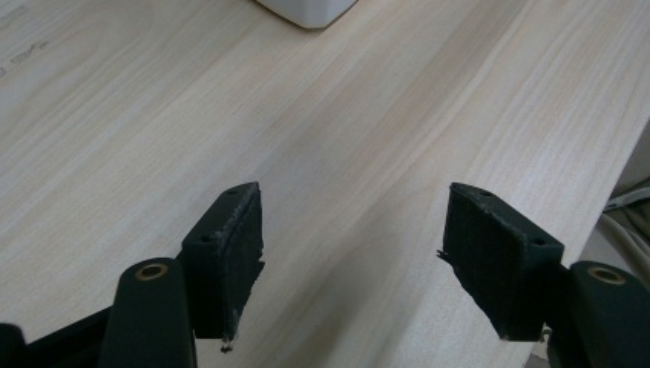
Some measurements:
Depth ordering question: the surface at 497,250 in front of the surface at 411,117 relative to the camera? Write 1 for yes and 0 for no.
=> 1
i need the depth for the surface at 466,203
(Unit: cm)
=> about 8.8 cm
Could you check if the surface at 529,115 is closer to the camera than 9.6 cm? Write 1 for yes and 0 for no.
=> 0
Estimate depth: the surface at 129,174. (Unit: cm)
=> about 14.8 cm
